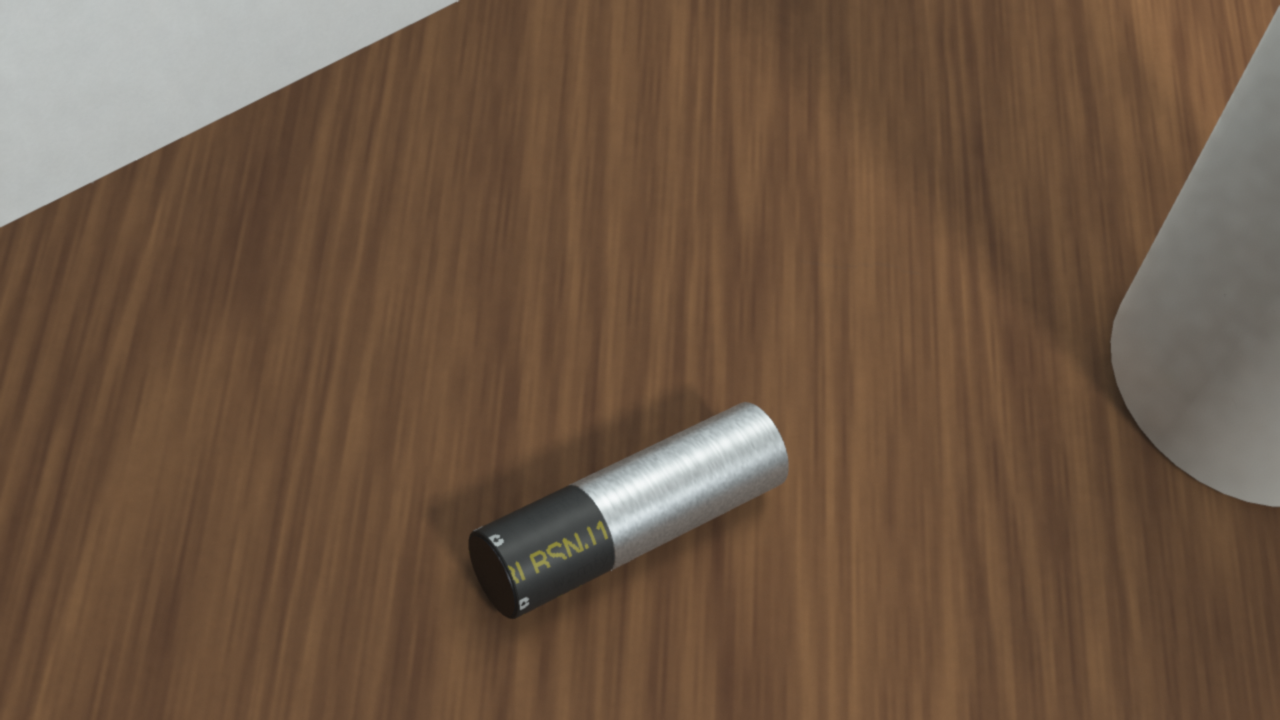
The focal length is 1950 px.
Tell me how far into the scene the battery located at column 627, row 509 sits, measured from the camera. [inches] Answer in a sentence.
Seen from the camera, the battery located at column 627, row 509 lies at a depth of 11.4 inches.
In this picture, how far from the camera is pixel column 114, row 27 in inches? Answer in a sentence.
Looking through the camera, pixel column 114, row 27 is about 11.4 inches away.
Tell me how far into the scene pixel column 123, row 640 sits, measured from the camera. [inches] Answer in a sentence.
The estimated depth of pixel column 123, row 640 from the camera is 10.9 inches.
